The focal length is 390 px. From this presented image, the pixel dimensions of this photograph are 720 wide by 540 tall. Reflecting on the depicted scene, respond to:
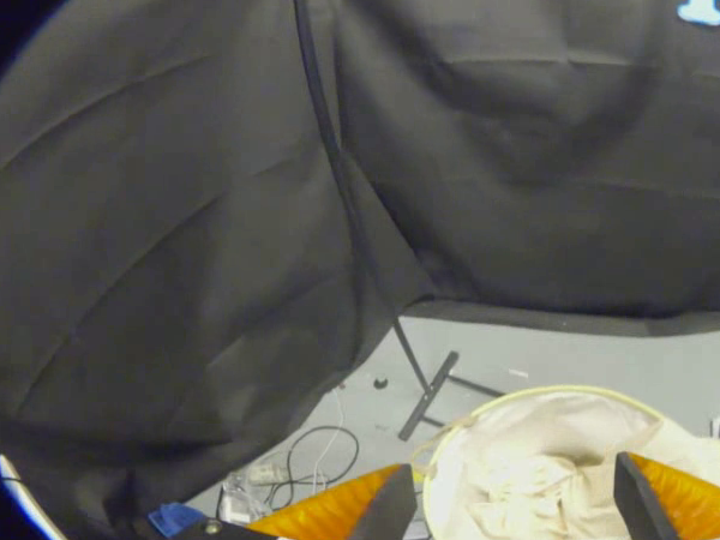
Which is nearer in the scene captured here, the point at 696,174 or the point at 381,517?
the point at 381,517

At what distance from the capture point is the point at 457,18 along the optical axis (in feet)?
1.182

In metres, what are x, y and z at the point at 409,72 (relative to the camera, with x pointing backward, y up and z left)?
(-0.445, 0.293, -0.041)

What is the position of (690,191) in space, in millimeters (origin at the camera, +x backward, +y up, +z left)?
(-362, 133, -429)

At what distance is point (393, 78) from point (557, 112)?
0.736ft

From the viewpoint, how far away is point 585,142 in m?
0.398

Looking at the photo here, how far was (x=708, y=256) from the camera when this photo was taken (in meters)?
0.407

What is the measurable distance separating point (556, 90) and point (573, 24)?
10.1cm

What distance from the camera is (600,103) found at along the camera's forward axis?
13.90 inches

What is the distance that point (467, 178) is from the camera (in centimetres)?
51.9

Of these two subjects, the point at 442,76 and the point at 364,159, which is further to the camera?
the point at 364,159

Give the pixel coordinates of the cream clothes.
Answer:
(540, 487)

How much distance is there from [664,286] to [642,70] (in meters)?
0.414

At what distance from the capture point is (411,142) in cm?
52.0

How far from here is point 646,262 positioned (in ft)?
1.552

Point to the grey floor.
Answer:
(606,361)

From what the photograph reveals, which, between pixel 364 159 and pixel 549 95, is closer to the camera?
pixel 549 95

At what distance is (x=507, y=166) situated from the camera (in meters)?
0.476

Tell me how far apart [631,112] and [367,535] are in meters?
0.509
